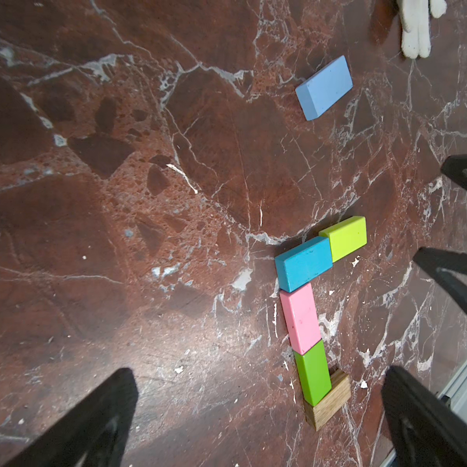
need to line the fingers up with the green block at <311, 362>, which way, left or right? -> right
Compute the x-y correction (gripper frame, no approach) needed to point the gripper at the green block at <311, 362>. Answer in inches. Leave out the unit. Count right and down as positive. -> [2.0, 5.4]
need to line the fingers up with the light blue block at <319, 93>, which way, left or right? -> right
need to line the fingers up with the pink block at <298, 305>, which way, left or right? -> right
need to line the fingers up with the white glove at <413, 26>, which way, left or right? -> right
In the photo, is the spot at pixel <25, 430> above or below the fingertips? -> below
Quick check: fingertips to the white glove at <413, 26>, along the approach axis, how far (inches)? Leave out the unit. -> 13.1
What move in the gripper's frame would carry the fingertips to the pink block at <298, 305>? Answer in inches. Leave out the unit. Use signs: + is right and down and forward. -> [1.4, 3.0, 4.9]
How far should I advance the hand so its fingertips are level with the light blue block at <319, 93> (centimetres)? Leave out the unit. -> 19.8
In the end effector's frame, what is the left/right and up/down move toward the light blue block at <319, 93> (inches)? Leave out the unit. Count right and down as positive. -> [2.1, -3.4]
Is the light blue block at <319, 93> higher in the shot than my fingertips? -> yes
